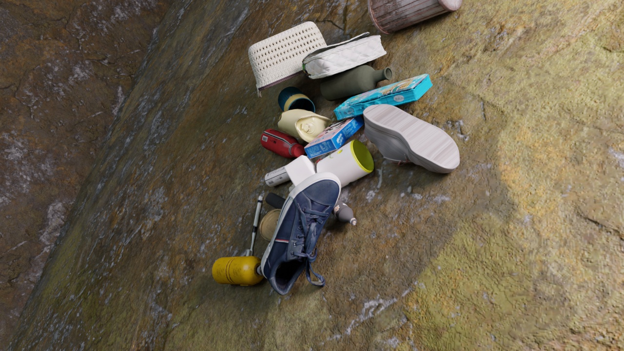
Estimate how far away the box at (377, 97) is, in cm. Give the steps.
Edge pixels: (334, 113), (432, 83)
Real size parallel to the image plane ≈ 23.9 cm
Size in the image = sqrt((432 - 334)^2 + (113 - 83)^2) = 102 px
Focal length ≈ 450 px
Depth = focal length * real size / size in the image = 450 * 23.9 / 102 = 105.4 cm
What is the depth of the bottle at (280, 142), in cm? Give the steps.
Edge pixels: (261, 134), (304, 154)
Real size parallel to the image plane ≈ 13.4 cm
Size in the image = sqrt((304 - 261)^2 + (154 - 134)^2) = 47 px
Depth = focal length * real size / size in the image = 450 * 13.4 / 47 = 128.3 cm
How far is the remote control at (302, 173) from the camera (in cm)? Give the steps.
Edge pixels: (288, 191), (316, 171)
Real size parallel to the image plane ≈ 8.5 cm
Size in the image = sqrt((316 - 288)^2 + (191 - 171)^2) = 34 px
Depth = focal length * real size / size in the image = 450 * 8.5 / 34 = 112.5 cm
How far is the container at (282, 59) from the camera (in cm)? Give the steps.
Edge pixels: (253, 73), (320, 31)
Real size parallel to the image plane ≈ 22.7 cm
Size in the image = sqrt((320 - 253)^2 + (73 - 31)^2) = 79 px
Depth = focal length * real size / size in the image = 450 * 22.7 / 79 = 129.3 cm
